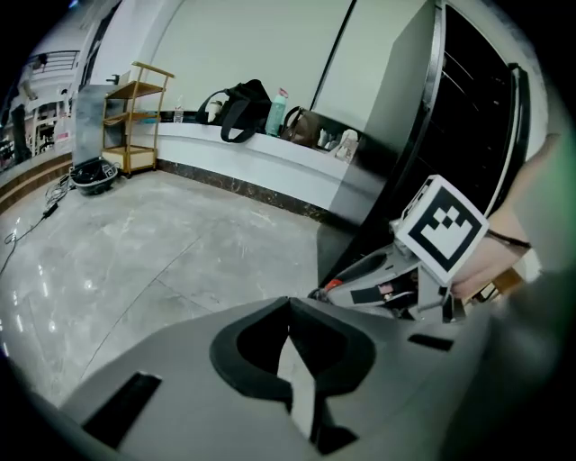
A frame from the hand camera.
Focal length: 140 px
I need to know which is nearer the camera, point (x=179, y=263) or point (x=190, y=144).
point (x=179, y=263)
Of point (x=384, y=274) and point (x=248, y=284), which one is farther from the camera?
point (x=248, y=284)
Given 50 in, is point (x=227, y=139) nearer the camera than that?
Yes
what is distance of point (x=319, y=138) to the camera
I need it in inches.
28.4
